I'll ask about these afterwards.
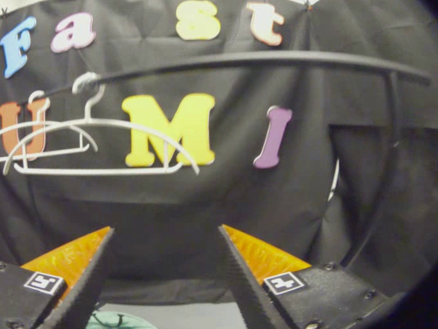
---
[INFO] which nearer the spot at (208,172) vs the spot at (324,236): the spot at (208,172)
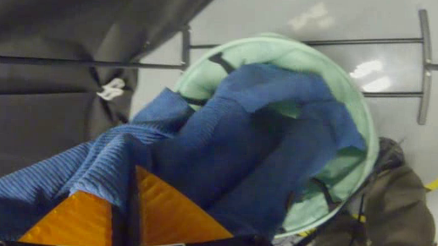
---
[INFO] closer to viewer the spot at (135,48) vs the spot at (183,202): the spot at (183,202)
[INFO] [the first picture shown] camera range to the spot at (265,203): 93 centimeters
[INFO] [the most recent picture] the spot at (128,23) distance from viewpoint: 75 centimeters
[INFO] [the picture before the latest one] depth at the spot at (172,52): 70 centimeters
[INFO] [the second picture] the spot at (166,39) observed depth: 82 centimeters
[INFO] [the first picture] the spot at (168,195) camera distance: 79 centimeters
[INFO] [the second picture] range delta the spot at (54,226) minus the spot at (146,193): -4 centimeters
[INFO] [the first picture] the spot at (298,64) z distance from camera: 17 centimeters
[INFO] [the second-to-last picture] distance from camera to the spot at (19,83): 52 centimeters
